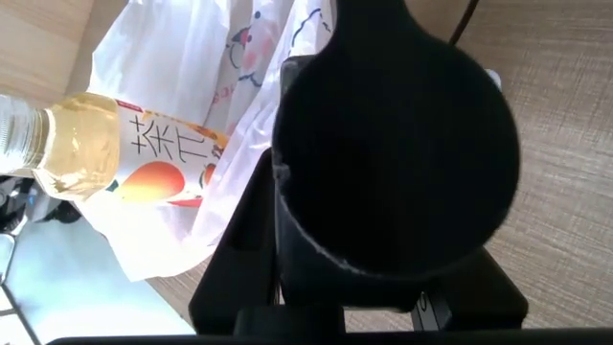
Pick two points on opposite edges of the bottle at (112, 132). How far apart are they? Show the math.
True size ≈ 5.6 cm
Endpoints: (110, 192), (114, 99)
Size in the image = √((114 - 110)² + (192 - 99)²) = 93 px
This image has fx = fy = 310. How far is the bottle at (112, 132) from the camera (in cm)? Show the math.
Distance from the camera = focal length × true size / size in the image = 310 × 5.6 / 93 = 18.7 cm
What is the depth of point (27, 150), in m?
0.162
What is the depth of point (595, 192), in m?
0.155
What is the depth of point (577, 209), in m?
0.157
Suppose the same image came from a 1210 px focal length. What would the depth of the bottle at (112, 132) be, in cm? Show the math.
Distance from the camera = focal length × true size / size in the image = 1210 × 5.6 / 93 = 72.9 cm
